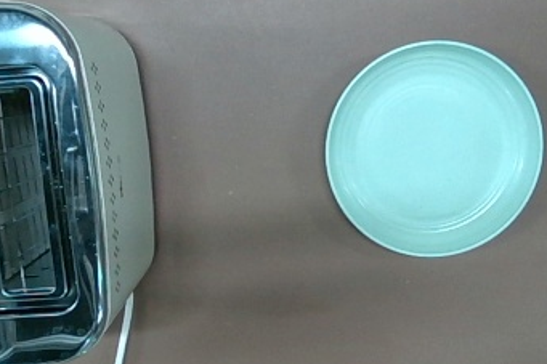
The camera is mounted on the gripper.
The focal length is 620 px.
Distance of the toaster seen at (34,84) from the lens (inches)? It's about 15.7 in away.
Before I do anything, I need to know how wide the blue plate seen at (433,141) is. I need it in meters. Probably around 0.199 m.
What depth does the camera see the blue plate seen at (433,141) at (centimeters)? Approximately 58.3 cm.
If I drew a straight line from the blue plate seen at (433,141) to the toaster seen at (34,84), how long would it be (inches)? I'd say 14.0 in.
